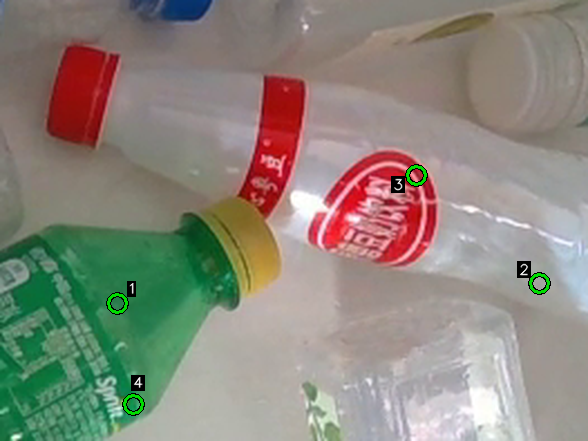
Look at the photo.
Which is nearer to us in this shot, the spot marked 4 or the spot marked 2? spot marked 4
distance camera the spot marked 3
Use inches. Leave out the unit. 10.6
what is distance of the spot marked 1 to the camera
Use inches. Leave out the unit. 8.9
